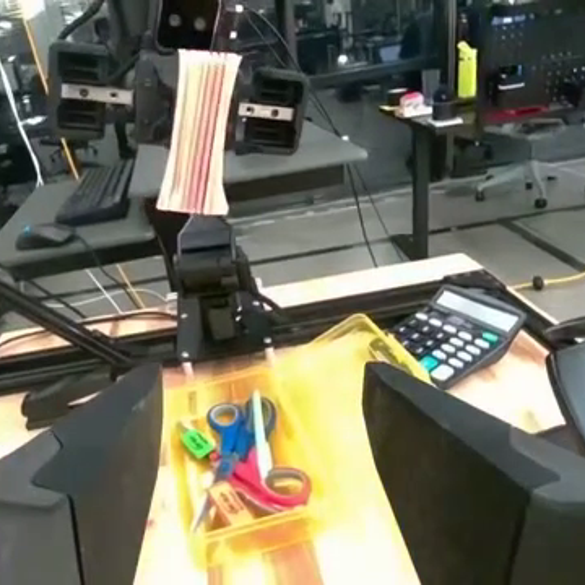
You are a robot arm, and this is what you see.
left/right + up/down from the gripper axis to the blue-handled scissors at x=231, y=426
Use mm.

The gripper should go 1 millimetre right and 264 millimetres down.

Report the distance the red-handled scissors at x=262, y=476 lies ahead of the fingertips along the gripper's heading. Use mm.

It's 287 millimetres.

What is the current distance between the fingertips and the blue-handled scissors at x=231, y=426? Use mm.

Around 448 millimetres to the blue-handled scissors at x=231, y=426.

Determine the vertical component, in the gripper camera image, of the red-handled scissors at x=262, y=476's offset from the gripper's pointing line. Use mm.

The red-handled scissors at x=262, y=476 are 266 millimetres down.

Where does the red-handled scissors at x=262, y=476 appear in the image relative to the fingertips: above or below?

The red-handled scissors at x=262, y=476 appears below the fingertips in the image.

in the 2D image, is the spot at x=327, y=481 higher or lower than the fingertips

In the 2D image, the spot at x=327, y=481 appears lower than the fingertips.

